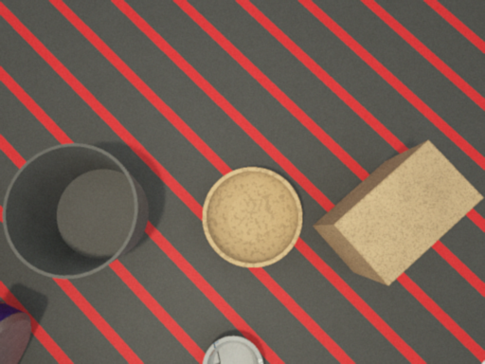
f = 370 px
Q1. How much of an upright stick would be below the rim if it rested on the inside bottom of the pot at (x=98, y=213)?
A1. 60 mm.

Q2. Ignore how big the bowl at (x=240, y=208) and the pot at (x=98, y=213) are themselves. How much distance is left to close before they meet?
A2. 48 mm.

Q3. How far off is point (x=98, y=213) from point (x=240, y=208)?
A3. 128 mm.

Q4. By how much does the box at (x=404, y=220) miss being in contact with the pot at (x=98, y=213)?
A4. 141 mm.

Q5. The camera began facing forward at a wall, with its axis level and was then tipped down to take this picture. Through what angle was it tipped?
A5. 83°.

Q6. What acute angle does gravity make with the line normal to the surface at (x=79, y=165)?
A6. 83°.

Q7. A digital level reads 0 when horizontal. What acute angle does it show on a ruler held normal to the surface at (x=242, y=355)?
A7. 90°.

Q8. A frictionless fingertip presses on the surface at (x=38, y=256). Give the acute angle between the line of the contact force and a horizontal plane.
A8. 7°.

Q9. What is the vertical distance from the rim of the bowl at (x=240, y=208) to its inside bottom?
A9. 23 mm.

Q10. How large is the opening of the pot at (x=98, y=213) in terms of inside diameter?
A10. 96 mm.

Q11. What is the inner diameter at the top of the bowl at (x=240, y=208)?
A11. 77 mm.

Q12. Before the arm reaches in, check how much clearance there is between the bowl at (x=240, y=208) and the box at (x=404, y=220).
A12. 14 mm.

